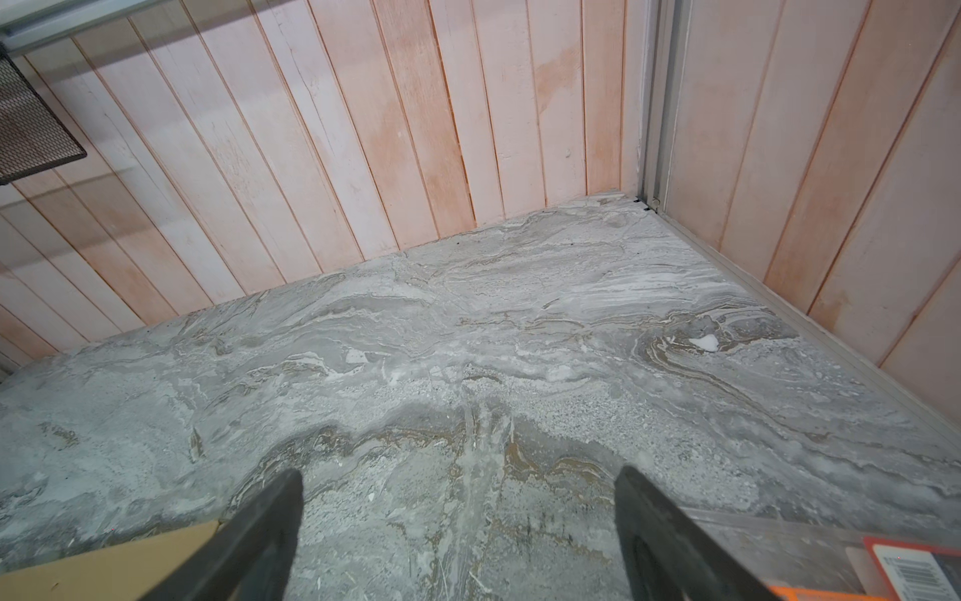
How far to go forward till I'm level with the box located at 103,566? Report lengths in centimeters.
Answer: 7
left/right distance from the fingertips to the box located at 103,566
Report lengths in centimeters. Use signs: + is right.
Answer: -24
To get the box located at 103,566 straight ahead of the gripper, up or down in its camera view?
Answer: down
